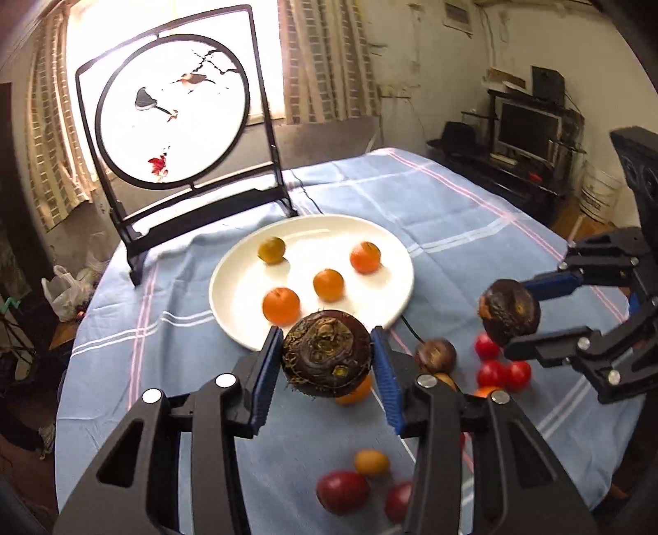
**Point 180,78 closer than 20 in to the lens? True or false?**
True

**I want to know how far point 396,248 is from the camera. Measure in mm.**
323 mm

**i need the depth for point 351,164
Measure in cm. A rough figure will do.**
69 cm

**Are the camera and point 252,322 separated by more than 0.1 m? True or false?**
True

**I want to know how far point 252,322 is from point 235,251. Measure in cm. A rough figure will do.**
12 cm

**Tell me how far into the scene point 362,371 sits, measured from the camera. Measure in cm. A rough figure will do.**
10 cm

